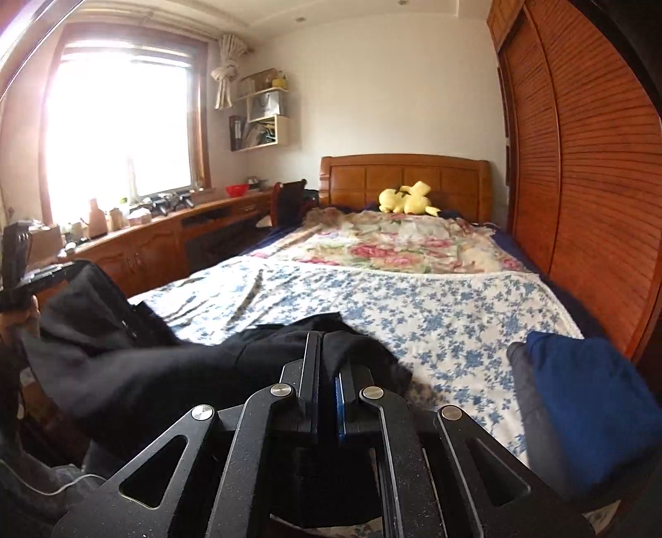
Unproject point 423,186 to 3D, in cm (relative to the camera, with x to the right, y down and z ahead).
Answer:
(74.2, -65.7, 172.1)

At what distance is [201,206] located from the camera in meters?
1.640

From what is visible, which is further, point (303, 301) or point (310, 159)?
point (310, 159)

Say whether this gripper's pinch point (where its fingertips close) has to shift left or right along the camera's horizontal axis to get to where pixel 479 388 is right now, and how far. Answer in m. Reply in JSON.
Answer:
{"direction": "right", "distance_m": 0.304}

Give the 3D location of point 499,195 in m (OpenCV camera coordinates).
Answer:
(1.455, -0.659, 1.677)

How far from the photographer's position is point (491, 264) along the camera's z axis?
85.7 cm

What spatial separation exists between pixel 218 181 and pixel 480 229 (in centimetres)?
223.2

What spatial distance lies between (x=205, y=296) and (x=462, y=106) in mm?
2235

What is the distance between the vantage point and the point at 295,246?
1387 mm

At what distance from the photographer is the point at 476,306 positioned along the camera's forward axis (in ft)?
2.190

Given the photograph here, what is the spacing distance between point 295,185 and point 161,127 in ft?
4.241

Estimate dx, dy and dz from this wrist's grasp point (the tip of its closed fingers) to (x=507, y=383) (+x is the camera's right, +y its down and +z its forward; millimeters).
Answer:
(371, 185, 254)

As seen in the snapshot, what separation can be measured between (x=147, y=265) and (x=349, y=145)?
6.037ft

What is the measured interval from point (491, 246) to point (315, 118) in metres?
1.857

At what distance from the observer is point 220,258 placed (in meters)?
1.694

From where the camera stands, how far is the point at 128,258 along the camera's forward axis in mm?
1079

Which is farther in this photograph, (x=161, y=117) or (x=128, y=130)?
(x=161, y=117)

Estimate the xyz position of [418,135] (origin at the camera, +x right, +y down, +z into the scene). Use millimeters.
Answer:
(784, -1154, 1774)

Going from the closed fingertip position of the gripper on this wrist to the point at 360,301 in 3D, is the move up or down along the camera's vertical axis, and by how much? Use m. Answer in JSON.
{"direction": "down", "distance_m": 0.047}

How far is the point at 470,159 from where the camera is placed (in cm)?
165.1

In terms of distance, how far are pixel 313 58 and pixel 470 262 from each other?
228.8cm

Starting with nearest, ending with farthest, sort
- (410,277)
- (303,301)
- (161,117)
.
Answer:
(303,301)
(410,277)
(161,117)

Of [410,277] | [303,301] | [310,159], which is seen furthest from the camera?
[310,159]

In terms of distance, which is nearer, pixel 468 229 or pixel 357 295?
pixel 357 295

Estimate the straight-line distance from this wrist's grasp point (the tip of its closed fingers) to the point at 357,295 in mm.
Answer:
711

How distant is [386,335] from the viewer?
611 millimetres

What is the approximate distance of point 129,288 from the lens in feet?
3.580
